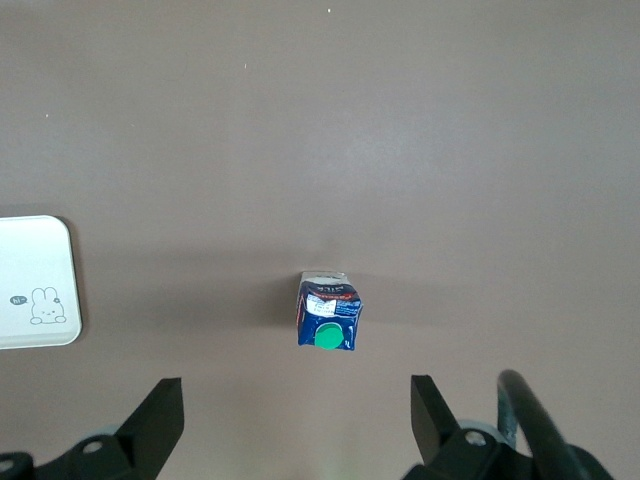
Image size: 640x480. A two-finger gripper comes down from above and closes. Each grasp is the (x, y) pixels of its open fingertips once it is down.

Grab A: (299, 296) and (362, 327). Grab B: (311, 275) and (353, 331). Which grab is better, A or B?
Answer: A

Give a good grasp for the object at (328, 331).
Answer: [[294, 315], [364, 323]]

